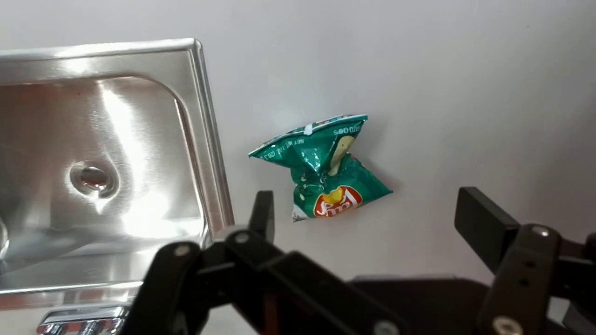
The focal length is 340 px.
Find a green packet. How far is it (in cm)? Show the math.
Location: (338, 186)
Edge pixels: (304, 126), (334, 215)
Size in pixels = √((334 − 304)² + (215 − 126)²) = 94 px
Real size ≈ 10.0 cm
Depth = focal length × real size ÷ size in pixels = 340 × 10.0 ÷ 94 = 36.2 cm
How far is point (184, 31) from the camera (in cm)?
34.3
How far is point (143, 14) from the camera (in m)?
0.34
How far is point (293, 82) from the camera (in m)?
0.37
